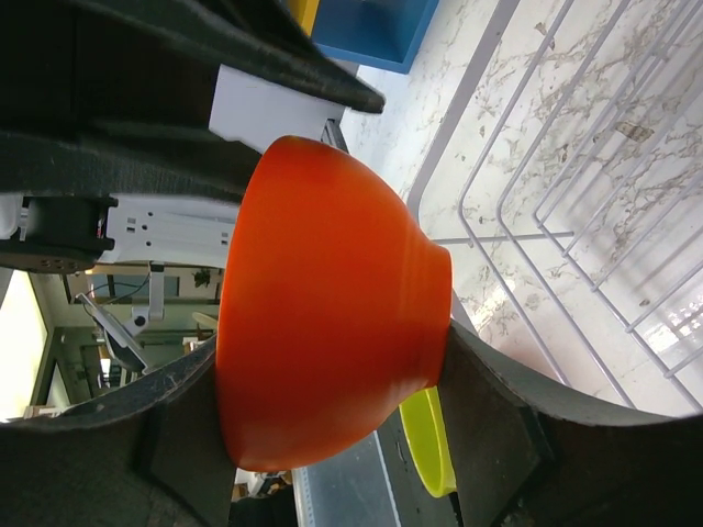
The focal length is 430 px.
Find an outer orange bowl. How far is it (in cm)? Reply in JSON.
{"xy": [335, 302], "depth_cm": 10.5}
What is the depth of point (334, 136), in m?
0.78
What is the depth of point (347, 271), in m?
0.11
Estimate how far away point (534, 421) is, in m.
0.07
